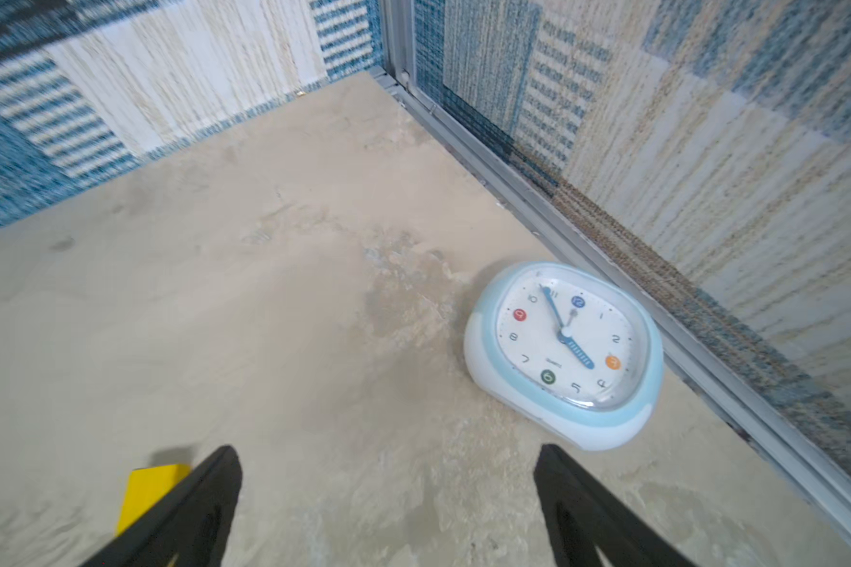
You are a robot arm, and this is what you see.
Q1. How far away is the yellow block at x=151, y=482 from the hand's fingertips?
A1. The yellow block at x=151, y=482 is 0.192 metres away.

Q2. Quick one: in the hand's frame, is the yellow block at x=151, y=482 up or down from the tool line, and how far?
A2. Go 0.104 metres down.

